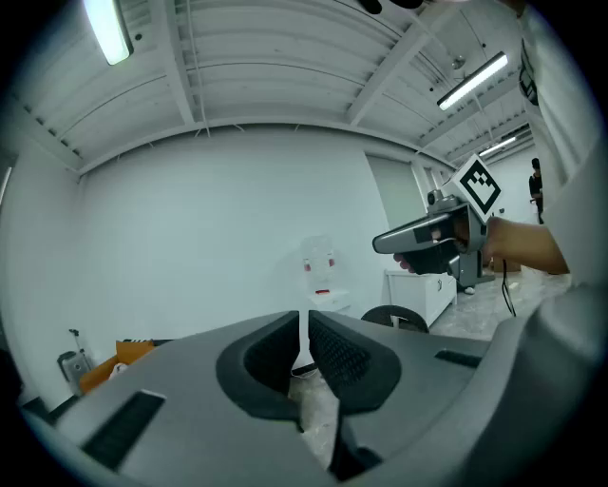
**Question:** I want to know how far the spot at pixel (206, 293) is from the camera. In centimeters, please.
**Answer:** around 113.4 cm

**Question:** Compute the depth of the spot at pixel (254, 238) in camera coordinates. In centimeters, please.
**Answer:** around 133.8 cm

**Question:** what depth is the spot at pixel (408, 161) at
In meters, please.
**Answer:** around 2.612 m

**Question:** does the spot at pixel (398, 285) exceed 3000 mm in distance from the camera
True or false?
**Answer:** false

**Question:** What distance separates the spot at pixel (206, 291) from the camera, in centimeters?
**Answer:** around 113.7 cm

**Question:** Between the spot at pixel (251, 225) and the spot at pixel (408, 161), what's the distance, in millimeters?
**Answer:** around 3557 mm

